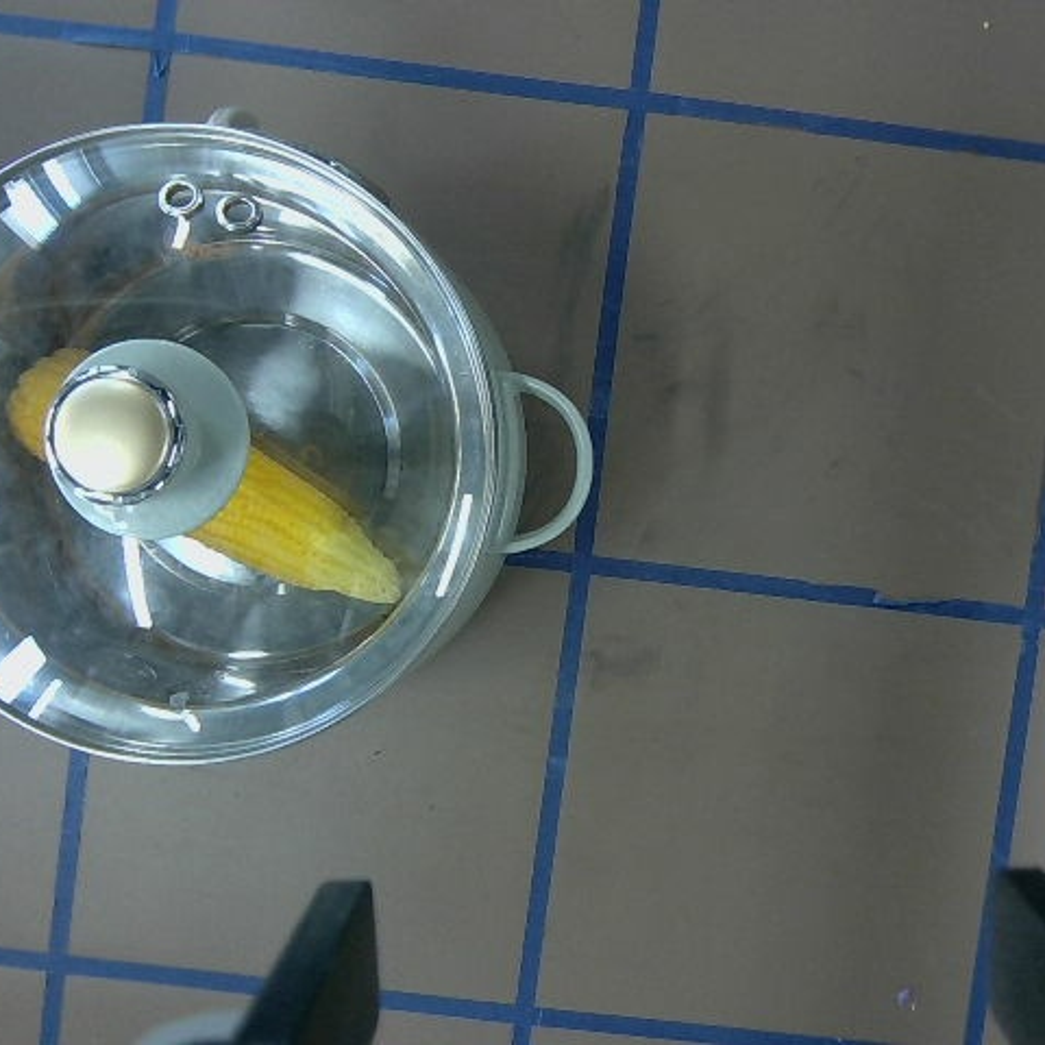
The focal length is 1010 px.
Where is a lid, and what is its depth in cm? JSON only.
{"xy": [186, 360], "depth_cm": 34.3}
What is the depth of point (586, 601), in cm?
52.2
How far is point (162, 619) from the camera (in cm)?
44.3
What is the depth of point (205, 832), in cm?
51.9
